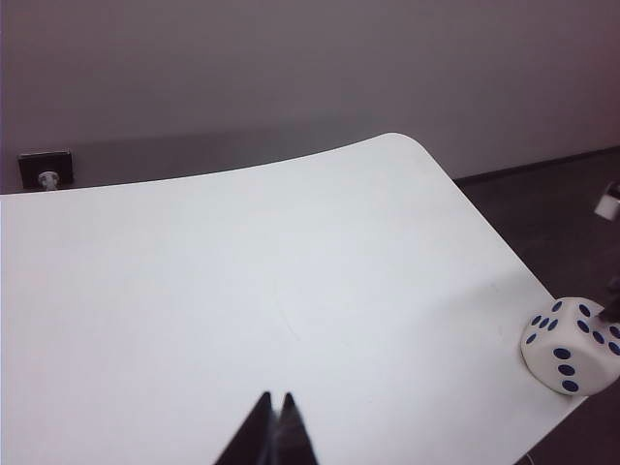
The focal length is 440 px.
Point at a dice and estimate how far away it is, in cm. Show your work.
Pixel: (571, 345)
Edges: (569, 297), (569, 395)
Apparent size = 395 − 297 = 98 px
True size ≈ 10.8 cm
Distance from the camera = focal length × true size ÷ apparent size = 440 × 10.8 ÷ 98 = 48.5 cm
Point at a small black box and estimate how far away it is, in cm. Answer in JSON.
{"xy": [45, 168], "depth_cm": 85.7}
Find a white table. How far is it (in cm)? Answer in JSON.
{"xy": [243, 292], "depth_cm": 46.1}
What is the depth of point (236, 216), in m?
0.522
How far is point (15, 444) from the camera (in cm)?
31.7
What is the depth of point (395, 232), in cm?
59.7
